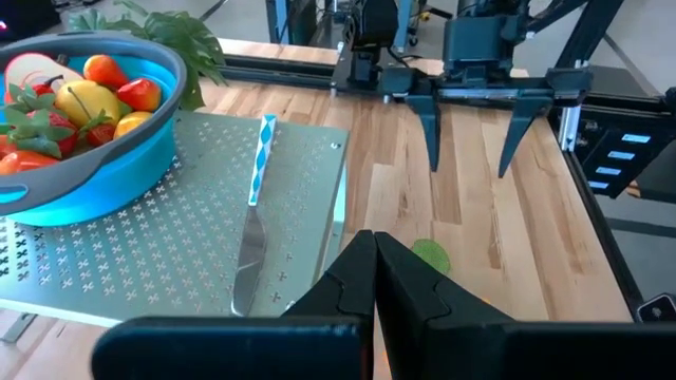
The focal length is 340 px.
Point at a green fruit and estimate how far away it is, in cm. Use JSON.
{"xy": [428, 249], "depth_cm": 40.1}
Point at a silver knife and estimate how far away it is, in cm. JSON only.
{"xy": [255, 239], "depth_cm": 25.8}
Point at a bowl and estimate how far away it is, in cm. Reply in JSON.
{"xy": [67, 193], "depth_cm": 18.5}
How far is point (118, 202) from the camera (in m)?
0.259
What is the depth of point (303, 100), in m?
0.670
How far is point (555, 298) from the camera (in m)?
0.393
